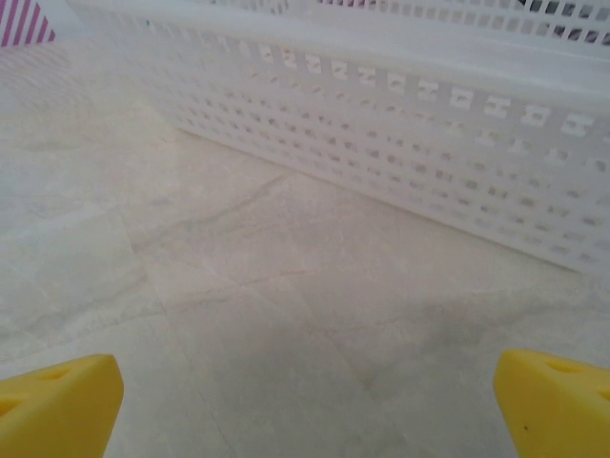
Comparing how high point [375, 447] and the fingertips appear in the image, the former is lower.
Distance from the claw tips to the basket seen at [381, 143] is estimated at 9.9 cm.
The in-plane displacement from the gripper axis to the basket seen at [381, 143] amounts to 3.2 cm right and 3.6 cm up.
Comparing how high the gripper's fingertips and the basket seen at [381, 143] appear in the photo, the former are lower.
